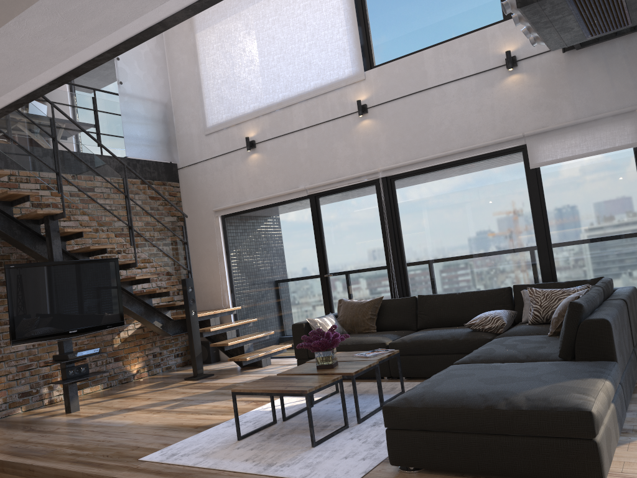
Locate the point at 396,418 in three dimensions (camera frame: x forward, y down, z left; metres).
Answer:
(2.77, 0.86, -0.39)

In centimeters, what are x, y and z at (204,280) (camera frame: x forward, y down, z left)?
(798, 48, 164)

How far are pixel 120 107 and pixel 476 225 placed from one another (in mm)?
4918

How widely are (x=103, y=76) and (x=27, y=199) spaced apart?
14.9 ft

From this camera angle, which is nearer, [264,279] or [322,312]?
[322,312]

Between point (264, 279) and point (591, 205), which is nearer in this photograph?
point (591, 205)

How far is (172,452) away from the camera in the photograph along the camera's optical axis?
3663 millimetres

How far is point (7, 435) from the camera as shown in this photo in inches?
193

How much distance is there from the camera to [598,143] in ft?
16.7

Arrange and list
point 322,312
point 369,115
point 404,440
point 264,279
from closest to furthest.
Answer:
point 404,440, point 369,115, point 322,312, point 264,279

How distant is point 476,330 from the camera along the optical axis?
4782mm

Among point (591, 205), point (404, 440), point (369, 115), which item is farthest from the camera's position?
point (369, 115)

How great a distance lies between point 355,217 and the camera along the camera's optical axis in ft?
21.8

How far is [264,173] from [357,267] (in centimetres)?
181

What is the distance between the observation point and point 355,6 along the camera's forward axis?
21.3 ft

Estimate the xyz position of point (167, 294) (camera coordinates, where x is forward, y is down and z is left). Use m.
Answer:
(6.67, 0.57, 1.82)

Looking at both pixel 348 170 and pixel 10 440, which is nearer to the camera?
pixel 10 440

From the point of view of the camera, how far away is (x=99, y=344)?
22.2 feet

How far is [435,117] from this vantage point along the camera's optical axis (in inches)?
235

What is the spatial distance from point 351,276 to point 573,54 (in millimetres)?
3323

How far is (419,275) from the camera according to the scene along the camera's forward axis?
6.22 metres

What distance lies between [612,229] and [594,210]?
0.78 ft

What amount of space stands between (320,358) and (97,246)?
313cm
